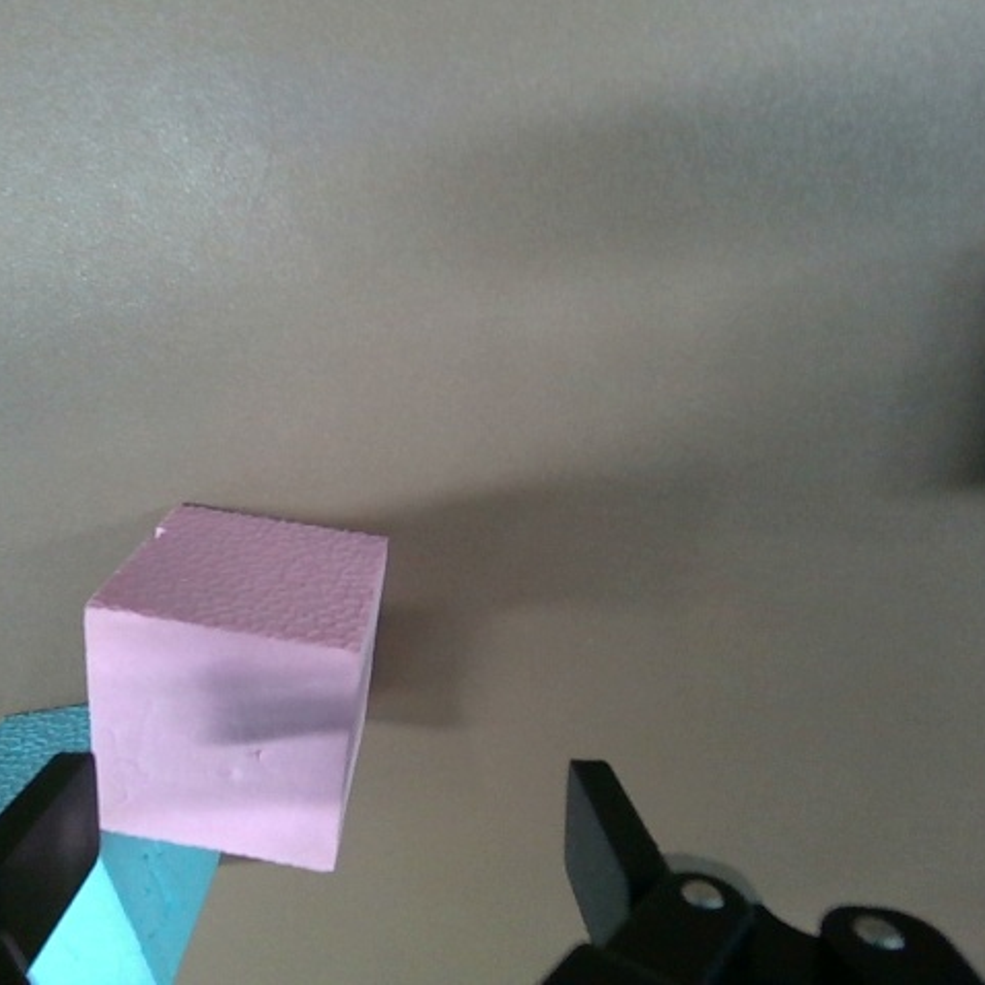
[request] How big is the gap between the gripper tips and the pink block at (227, 635)?
[reply] 1.6 inches.
[request] How much should the hand move up or down, in its own frame, to line up with the light blue block at (126, 928)?
[reply] 2.1 inches down.
[request] How far is the light blue block at (126, 928) beyond where the jaws currently end, along the gripper axis?
[reply] 1.5 inches.
[request] In this wrist-cam shot, is the light blue block at (126, 928) on the left or the right side of the fingers?
[reply] Left.
